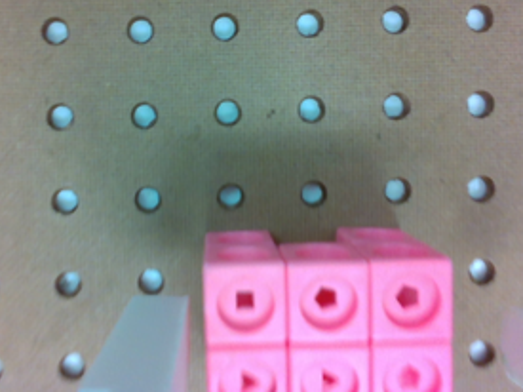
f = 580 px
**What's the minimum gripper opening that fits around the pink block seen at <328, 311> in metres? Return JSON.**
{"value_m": 0.019}

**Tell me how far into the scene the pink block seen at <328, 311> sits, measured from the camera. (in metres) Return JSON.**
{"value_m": 0.140}

